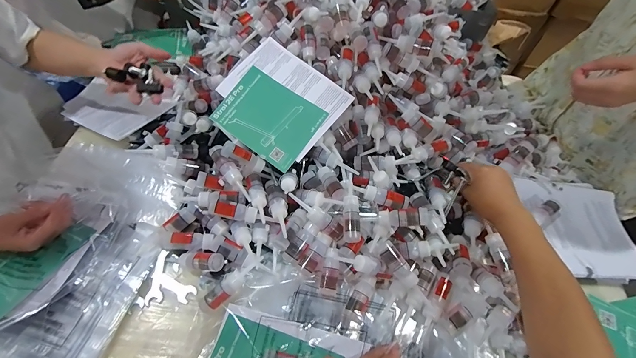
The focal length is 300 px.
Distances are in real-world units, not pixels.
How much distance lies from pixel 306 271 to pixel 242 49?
17.84 inches

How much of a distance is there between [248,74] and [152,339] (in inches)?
17.54

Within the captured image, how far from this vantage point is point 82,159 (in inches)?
22.00

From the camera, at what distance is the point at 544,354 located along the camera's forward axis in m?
0.301

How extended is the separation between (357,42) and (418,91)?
0.480 ft

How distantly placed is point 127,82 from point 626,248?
87.5cm

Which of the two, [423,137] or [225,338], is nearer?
[225,338]

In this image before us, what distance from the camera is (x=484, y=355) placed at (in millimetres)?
420

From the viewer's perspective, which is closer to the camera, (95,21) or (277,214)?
(277,214)

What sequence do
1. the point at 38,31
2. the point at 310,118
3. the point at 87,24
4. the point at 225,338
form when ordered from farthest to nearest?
the point at 87,24 > the point at 38,31 > the point at 310,118 > the point at 225,338

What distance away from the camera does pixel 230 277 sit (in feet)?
1.442

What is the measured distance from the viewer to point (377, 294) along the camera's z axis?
0.468 metres

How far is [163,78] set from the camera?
0.514 m

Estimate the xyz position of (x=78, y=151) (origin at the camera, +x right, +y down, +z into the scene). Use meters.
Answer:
(-0.455, -0.052, 0.575)

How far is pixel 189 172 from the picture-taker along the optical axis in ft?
1.719

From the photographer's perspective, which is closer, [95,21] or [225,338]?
[225,338]

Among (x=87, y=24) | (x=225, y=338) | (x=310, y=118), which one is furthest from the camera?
(x=87, y=24)

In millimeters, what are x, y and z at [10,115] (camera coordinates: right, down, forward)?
(-590, -123, 582)

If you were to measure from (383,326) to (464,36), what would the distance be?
68.5cm

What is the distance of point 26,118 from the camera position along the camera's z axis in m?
0.612

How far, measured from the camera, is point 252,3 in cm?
68.3

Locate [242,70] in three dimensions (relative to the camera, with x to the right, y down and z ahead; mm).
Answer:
(-137, -196, 550)

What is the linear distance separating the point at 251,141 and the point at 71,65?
1.179 ft
